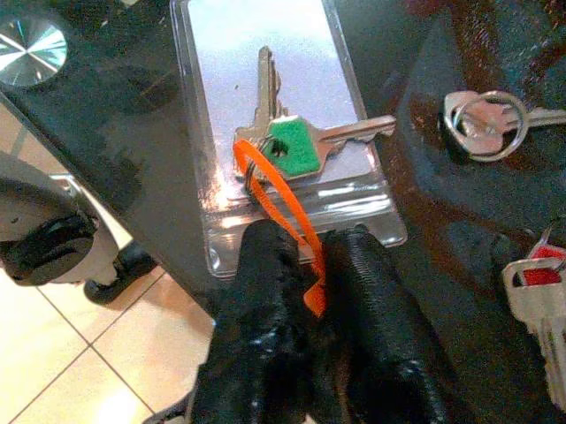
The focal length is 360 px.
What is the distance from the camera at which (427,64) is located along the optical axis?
134mm

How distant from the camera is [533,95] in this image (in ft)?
0.434

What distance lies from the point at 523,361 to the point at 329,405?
2.90 inches

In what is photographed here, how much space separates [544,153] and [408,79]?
0.055 m

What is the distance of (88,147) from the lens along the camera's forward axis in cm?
12.5

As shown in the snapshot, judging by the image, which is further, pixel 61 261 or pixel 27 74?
pixel 61 261

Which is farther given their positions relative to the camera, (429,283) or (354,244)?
(429,283)

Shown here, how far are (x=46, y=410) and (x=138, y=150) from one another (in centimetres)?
74.6

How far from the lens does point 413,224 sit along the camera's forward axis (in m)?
0.119

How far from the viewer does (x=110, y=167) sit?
122 mm

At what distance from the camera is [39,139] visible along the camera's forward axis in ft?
0.416

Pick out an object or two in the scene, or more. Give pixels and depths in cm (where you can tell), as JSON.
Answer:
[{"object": "clear plastic card sleeve", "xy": [232, 66]}, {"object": "keys", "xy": [287, 146], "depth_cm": 11.2}]

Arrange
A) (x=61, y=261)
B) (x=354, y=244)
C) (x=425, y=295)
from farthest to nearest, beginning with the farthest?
(x=61, y=261) → (x=425, y=295) → (x=354, y=244)

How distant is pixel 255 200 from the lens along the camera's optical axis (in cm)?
11.7

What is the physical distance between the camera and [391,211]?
4.63 inches

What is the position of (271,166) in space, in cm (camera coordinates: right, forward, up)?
(-0.3, 10.4, 1.2)

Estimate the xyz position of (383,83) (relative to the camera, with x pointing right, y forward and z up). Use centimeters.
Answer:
(3.7, 13.1, 4.6)

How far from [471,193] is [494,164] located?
1.4cm
